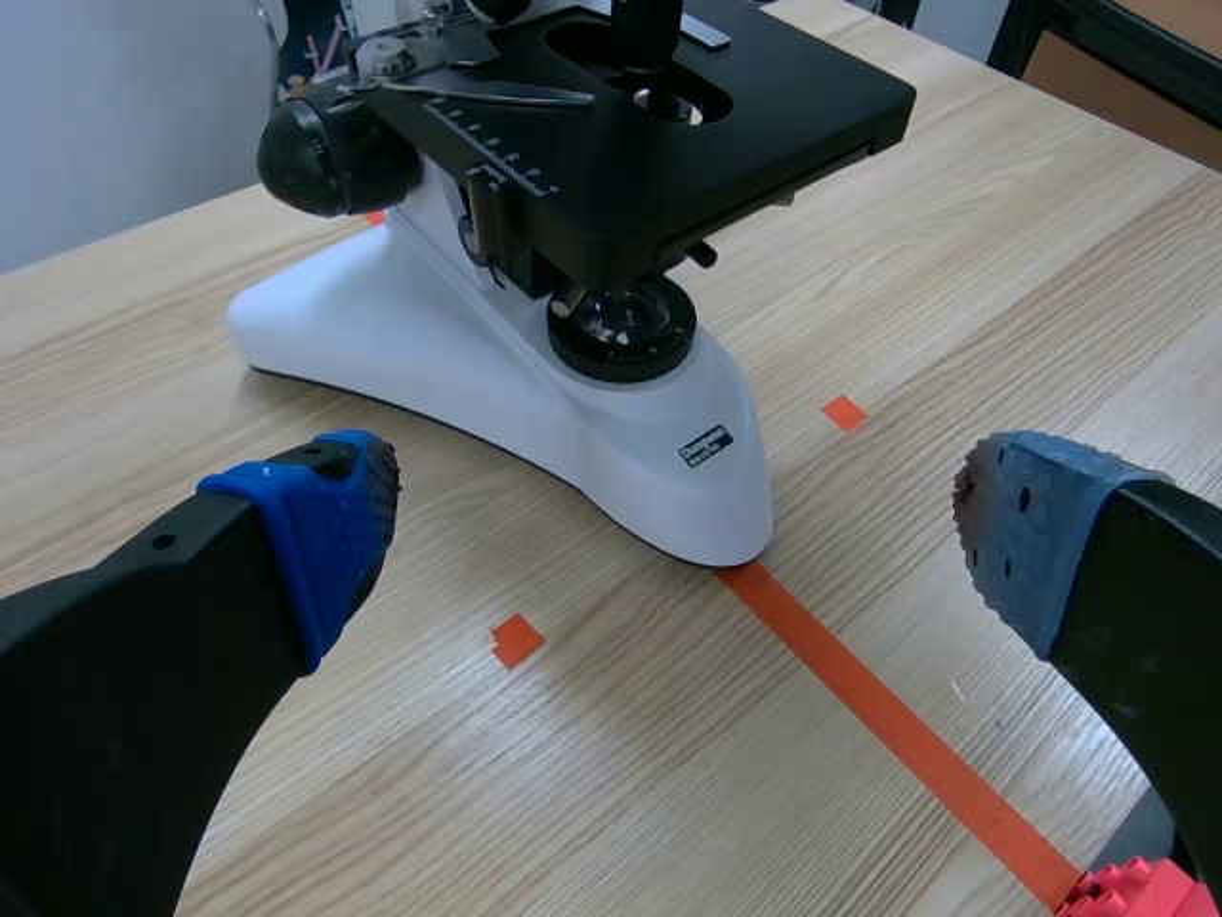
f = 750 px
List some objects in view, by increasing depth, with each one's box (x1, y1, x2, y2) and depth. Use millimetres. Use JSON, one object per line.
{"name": "black and white microscope", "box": [229, 0, 915, 567], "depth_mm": 212}
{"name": "orange tape strip", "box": [720, 564, 1083, 909], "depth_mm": 286}
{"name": "orange tape strip", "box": [493, 615, 544, 669], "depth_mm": 320}
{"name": "orange tape strip", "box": [823, 395, 869, 432], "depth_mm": 407}

